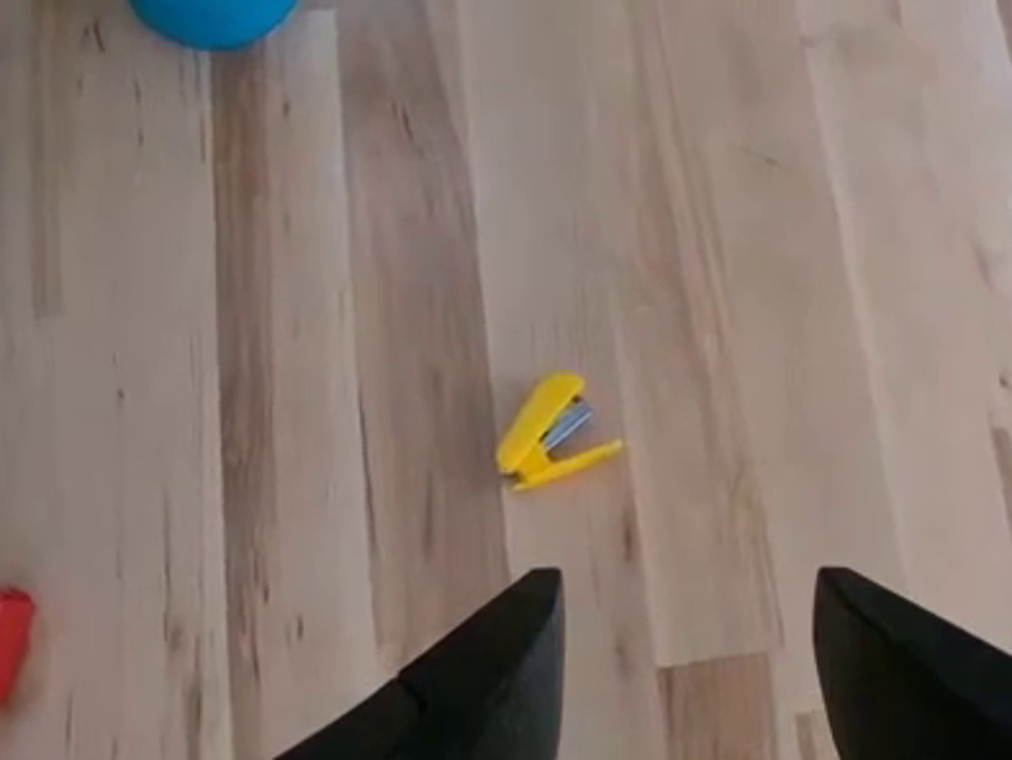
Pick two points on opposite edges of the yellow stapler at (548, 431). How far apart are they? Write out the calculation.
Physical size ≈ 3.6 cm
Edge pixels: (496, 457), (591, 410)
Apparent size = √((591 − 496)² + (457 − 410)²) = 106 px
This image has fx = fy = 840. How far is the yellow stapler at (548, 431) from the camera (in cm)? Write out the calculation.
Depth = focal length × physical size / apparent size = 840 × 3.6 / 106 = 28.5 cm
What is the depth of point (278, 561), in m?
0.26
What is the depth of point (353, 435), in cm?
27.6
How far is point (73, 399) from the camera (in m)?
0.27
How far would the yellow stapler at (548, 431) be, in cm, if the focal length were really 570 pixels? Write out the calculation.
Depth = focal length × physical size / apparent size = 570 × 3.6 / 106 = 19.4 cm
